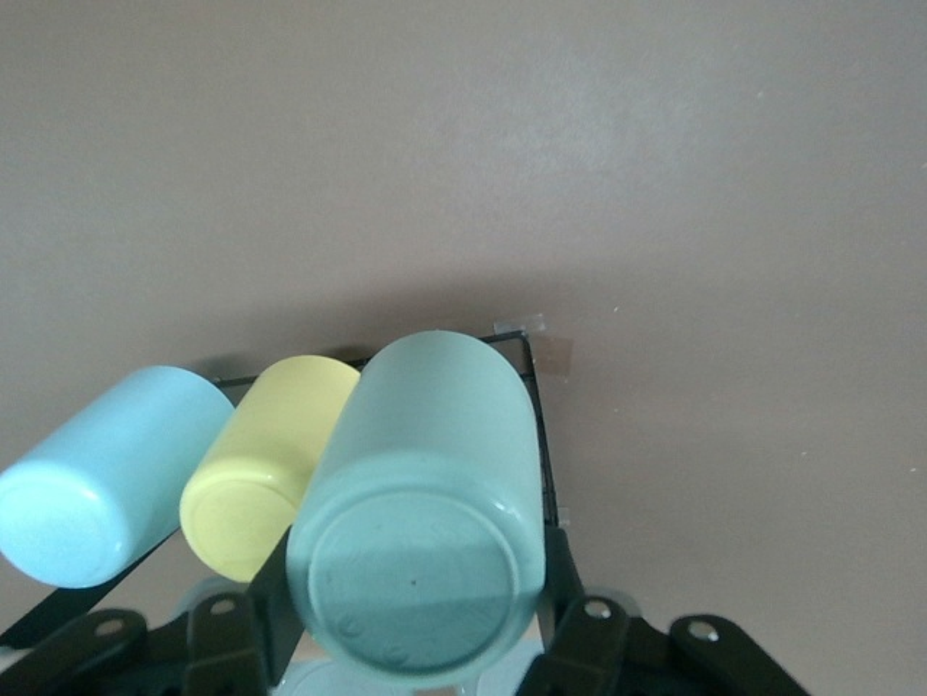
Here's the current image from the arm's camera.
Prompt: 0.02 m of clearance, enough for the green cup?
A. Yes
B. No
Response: B.

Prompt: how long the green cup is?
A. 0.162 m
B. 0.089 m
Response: B.

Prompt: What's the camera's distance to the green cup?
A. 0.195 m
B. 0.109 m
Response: B.

